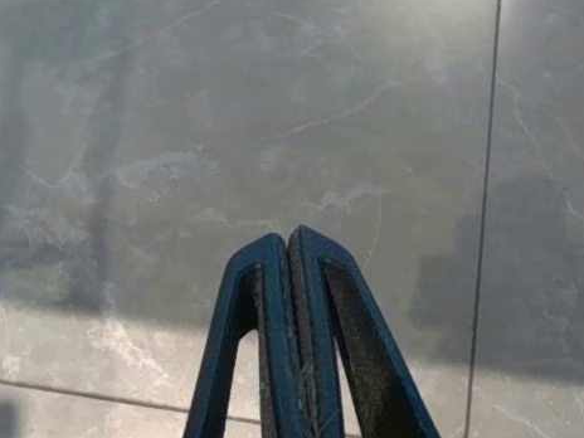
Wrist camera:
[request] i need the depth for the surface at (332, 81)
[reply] around 81.3 cm
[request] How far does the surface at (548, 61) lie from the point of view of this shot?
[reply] around 81.7 cm
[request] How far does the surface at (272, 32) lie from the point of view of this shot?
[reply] around 83.9 cm
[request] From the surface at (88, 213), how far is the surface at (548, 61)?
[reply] around 46.4 cm
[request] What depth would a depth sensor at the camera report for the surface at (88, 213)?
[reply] around 75.9 cm
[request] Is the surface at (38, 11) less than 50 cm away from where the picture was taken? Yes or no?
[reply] no
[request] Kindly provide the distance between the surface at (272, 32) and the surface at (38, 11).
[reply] around 24.8 cm
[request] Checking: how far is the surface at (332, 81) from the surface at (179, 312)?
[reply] around 27.6 cm
